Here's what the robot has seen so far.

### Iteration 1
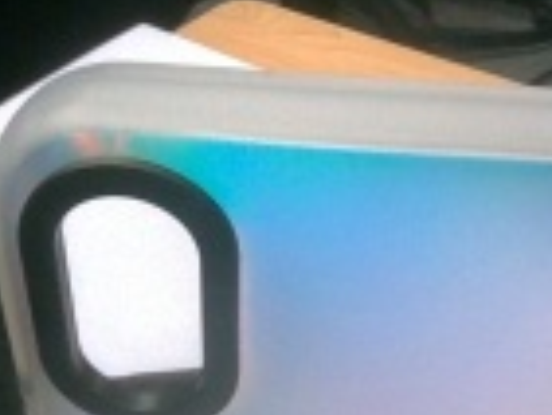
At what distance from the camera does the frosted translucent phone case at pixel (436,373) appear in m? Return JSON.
{"result_m": 0.075}
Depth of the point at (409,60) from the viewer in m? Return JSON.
{"result_m": 0.578}
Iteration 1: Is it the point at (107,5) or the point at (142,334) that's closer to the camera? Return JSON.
{"result": "point at (142,334)"}

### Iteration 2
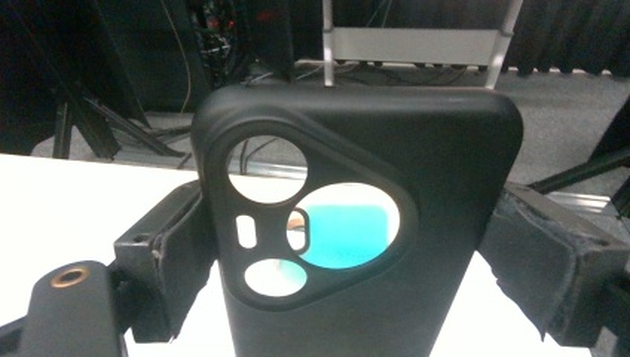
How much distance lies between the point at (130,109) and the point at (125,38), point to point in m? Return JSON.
{"result_m": 0.292}
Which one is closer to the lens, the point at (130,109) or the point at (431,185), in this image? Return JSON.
{"result": "point at (431,185)"}
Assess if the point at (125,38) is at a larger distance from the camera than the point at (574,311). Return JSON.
{"result": true}
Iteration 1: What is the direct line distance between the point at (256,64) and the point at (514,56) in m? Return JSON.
{"result_m": 1.173}

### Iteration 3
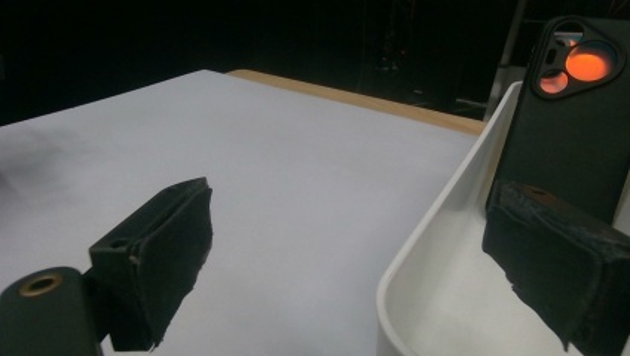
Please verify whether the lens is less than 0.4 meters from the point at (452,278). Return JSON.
{"result": true}
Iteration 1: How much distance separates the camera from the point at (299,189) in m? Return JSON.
{"result_m": 0.066}
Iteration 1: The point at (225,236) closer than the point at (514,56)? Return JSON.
{"result": true}
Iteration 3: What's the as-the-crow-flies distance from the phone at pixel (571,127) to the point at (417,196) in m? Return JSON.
{"result_m": 0.125}
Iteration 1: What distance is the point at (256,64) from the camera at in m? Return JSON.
{"result_m": 0.594}
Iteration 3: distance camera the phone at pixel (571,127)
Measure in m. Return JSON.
{"result_m": 0.236}
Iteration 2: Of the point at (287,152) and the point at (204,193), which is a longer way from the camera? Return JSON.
{"result": "point at (287,152)"}
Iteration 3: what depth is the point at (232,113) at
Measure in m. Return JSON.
{"result_m": 0.467}
